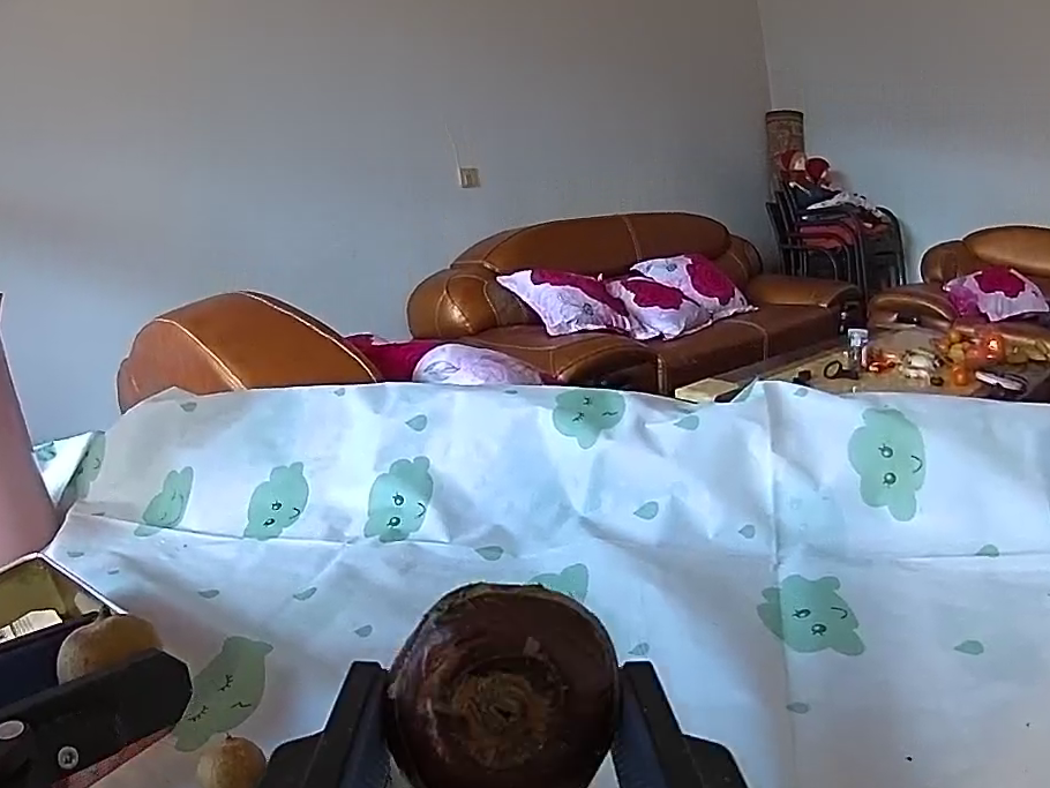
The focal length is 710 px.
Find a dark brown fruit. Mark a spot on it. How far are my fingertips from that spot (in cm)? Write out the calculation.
Where the fingertips would meet: at (501, 695), depth ≈ 12.9 cm
Dark brown fruit: at (502, 702), depth ≈ 10.6 cm
Forward = object depth − fingertip depth = 10.6 − 12.9 = -2.3 cm
Right of the fingertips ≈ 0.0 cm
Down from the fingertips ≈ -0.6 cm
Total distance = √(forward² + right² + down²) = √((-2.3)² + 0.0² + (-0.6)²) = 2.4 cm
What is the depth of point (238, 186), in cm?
229.6
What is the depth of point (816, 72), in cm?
360.6
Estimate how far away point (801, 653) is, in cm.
26.1
